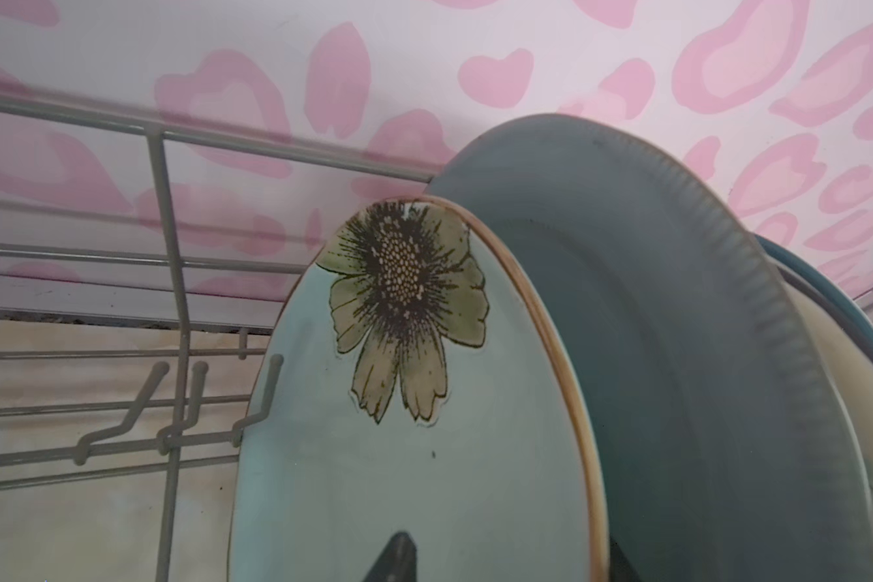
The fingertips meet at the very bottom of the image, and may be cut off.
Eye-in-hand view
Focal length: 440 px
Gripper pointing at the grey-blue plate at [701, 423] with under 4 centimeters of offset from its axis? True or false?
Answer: False
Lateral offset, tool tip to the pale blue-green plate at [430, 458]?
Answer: Left by 2.0 centimeters
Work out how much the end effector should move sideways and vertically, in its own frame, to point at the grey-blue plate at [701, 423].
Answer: Right by 4.1 centimeters, then up by 3.0 centimeters
